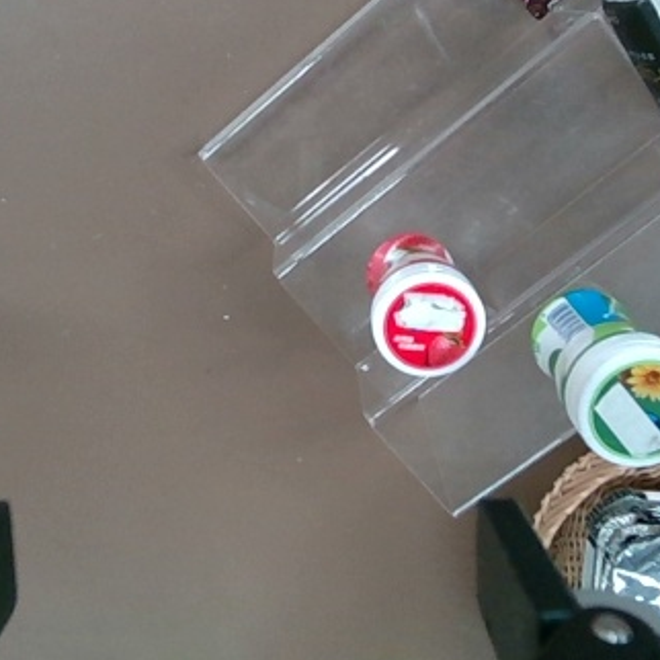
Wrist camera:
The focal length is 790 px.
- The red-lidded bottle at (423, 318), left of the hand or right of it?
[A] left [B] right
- [B] right
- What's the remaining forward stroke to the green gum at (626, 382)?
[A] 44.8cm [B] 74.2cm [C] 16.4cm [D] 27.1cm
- [C] 16.4cm
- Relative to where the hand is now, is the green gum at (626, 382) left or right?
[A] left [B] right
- [B] right
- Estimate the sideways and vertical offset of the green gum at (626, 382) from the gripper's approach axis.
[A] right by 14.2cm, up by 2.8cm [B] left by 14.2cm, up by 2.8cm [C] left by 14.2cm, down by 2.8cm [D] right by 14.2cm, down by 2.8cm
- [D] right by 14.2cm, down by 2.8cm
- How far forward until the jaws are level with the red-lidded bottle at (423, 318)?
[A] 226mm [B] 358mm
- [A] 226mm
